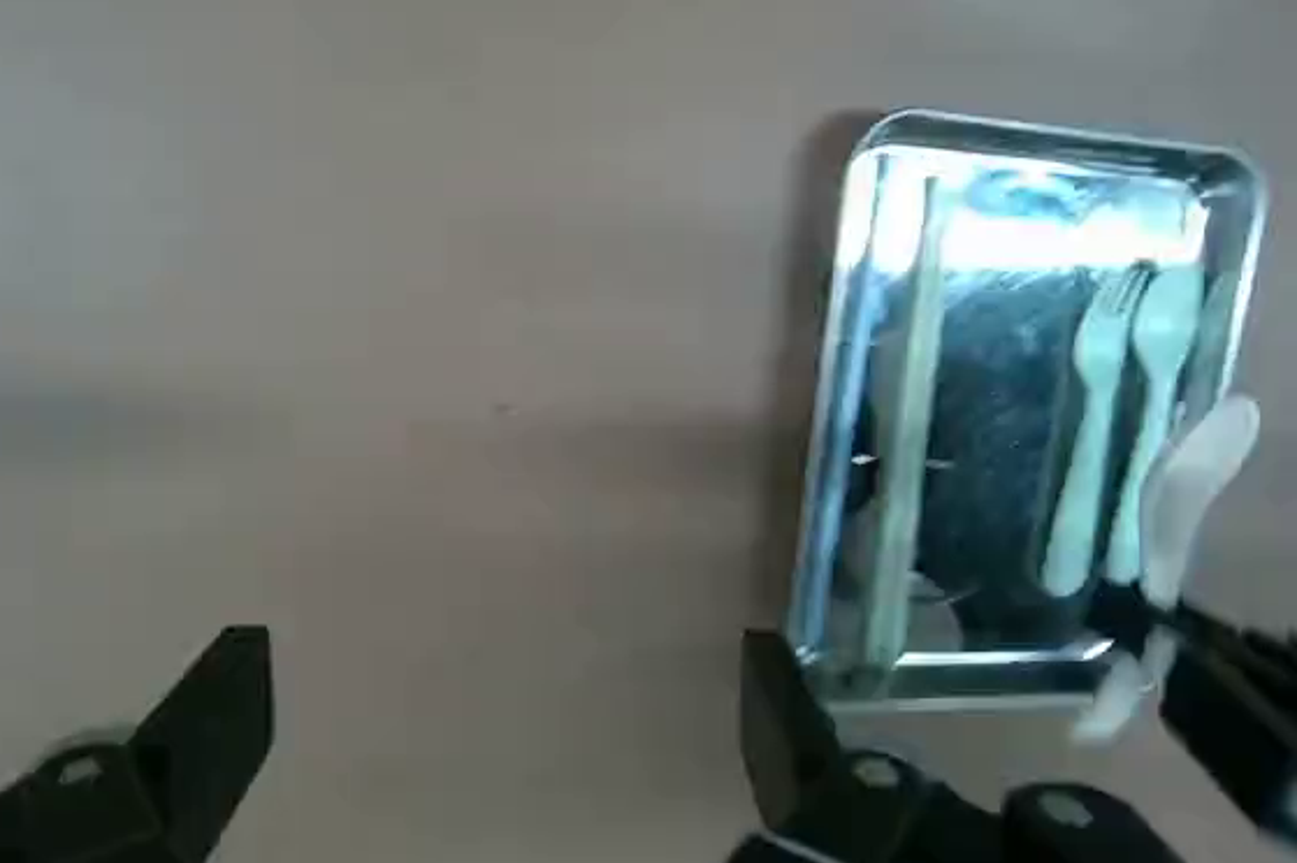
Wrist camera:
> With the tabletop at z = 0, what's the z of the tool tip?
approximately 8.7 inches
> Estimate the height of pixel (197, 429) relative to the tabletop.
approximately 0.0 inches
